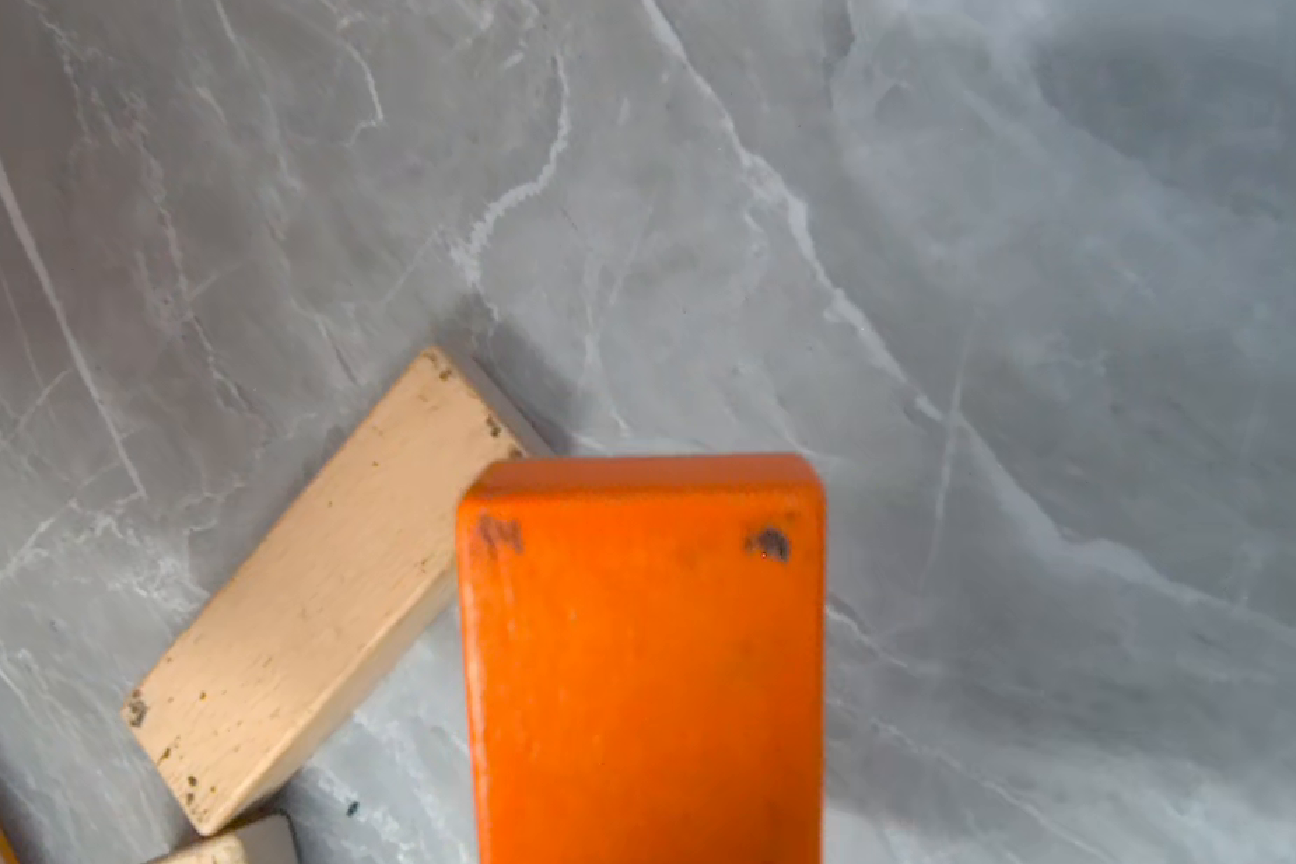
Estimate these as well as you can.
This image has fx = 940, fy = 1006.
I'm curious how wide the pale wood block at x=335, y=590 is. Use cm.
3.2

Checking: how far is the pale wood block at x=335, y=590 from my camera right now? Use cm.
16.6

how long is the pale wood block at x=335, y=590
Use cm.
9.1

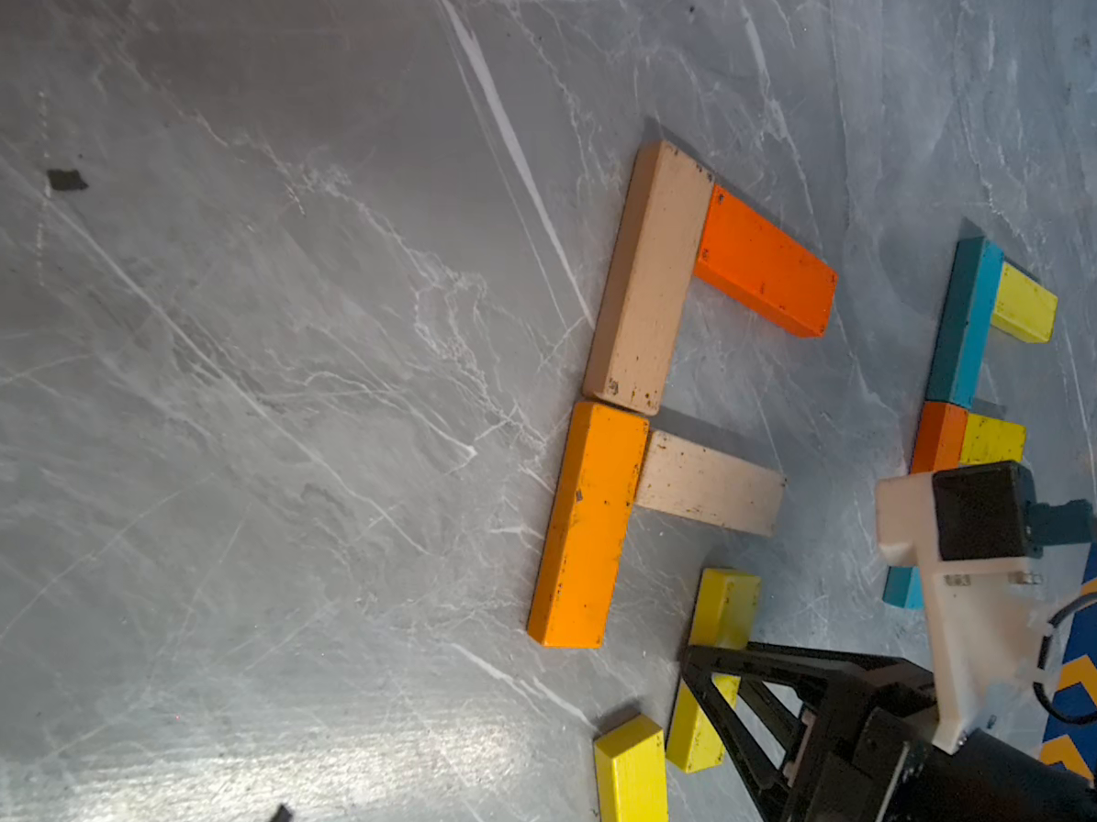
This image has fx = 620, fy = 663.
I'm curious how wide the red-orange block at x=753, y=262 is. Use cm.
3.5

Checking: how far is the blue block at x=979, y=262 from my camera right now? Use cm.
36.0

